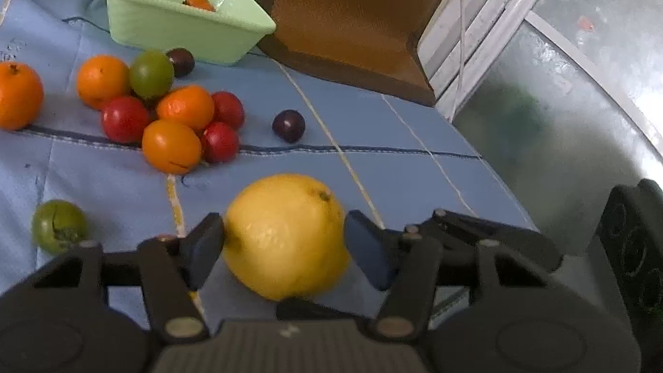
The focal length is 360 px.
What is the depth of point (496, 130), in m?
0.591
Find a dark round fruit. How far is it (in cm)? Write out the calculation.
Pixel: (289, 125)
Opposite edges: (275, 116), (303, 133)
Size in pixels = sqrt((303 - 275)**2 + (133 - 116)**2) = 33 px
Physical size ~ 2.5 cm
Depth = focal length * physical size / size in pixels = 360 * 2.5 / 33 = 27.3 cm
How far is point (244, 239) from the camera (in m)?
0.140
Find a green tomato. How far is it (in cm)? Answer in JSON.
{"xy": [58, 222], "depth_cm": 12.1}
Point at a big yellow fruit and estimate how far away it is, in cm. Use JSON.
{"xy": [284, 226], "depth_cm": 13.7}
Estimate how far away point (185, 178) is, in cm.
20.3
